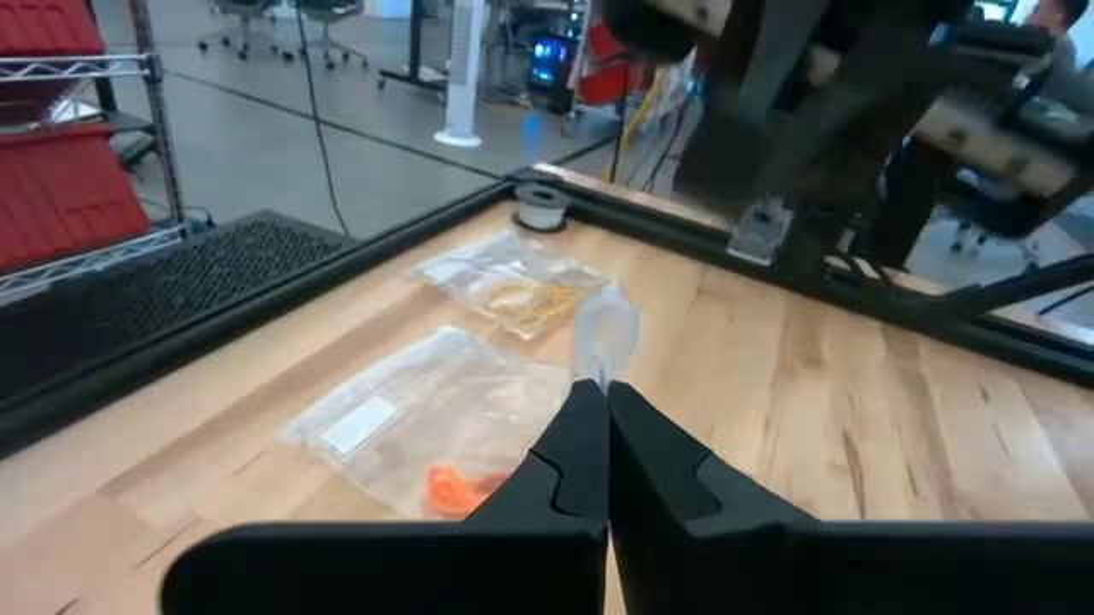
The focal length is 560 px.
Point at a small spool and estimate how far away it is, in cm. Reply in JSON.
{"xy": [541, 210], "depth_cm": 64.4}
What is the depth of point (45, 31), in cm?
84.3
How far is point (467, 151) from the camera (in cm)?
349.5
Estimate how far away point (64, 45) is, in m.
0.86
